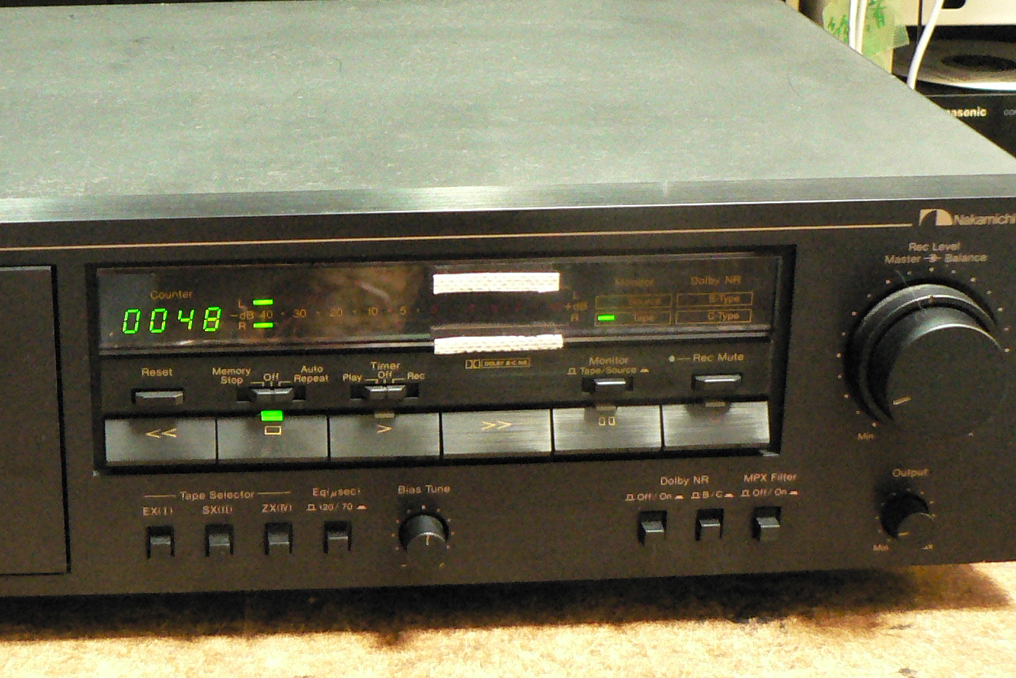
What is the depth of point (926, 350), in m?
0.48
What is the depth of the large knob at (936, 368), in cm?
48.6
